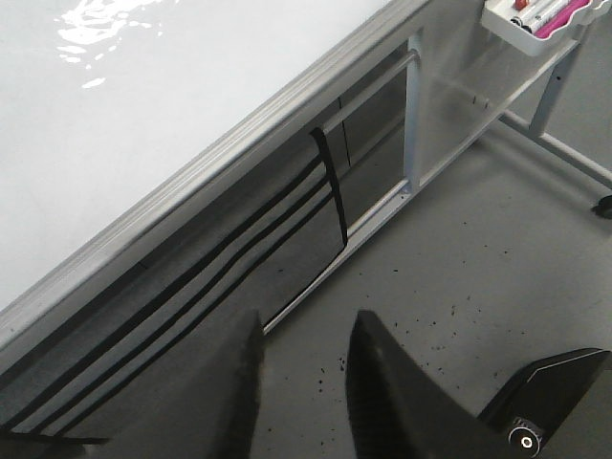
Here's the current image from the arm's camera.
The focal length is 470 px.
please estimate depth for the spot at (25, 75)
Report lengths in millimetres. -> 270 mm.
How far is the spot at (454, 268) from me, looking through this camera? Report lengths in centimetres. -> The spot at (454, 268) sits about 110 cm away.
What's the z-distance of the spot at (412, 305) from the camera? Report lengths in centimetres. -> Maybe 108 cm.
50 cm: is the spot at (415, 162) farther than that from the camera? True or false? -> True
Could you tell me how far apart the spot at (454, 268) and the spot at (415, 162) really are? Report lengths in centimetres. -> I get 51 cm.
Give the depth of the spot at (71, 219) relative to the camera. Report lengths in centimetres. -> I'd estimate 30 cm.
